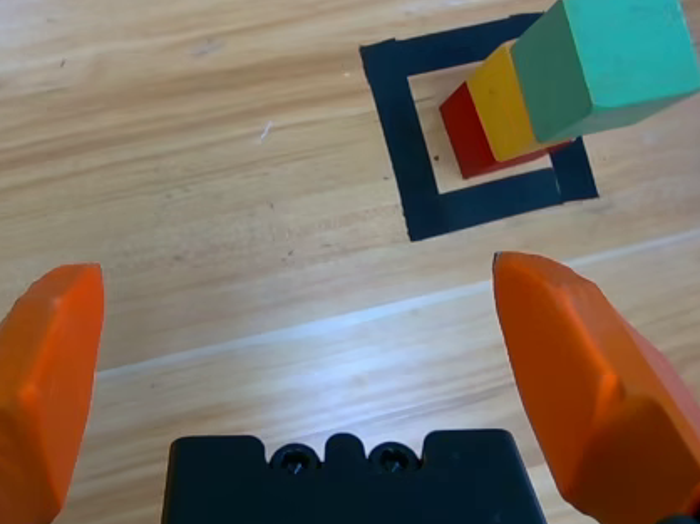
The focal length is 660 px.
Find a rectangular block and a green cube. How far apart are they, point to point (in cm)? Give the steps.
Rectangular block: at (493, 82), depth ≈ 27.5 cm
Green cube: at (608, 57), depth ≈ 21.4 cm
Offset across the image ≈ 1.8 cm
Depth offset = 27.5 − 21.4 = 6.1 cm
Straight-line distance = √(offset across the image² + depth offset²) = √(1.8² + 6.1²) = 6.4 cm
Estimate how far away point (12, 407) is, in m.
0.09
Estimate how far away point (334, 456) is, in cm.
8.3
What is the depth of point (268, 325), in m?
0.32
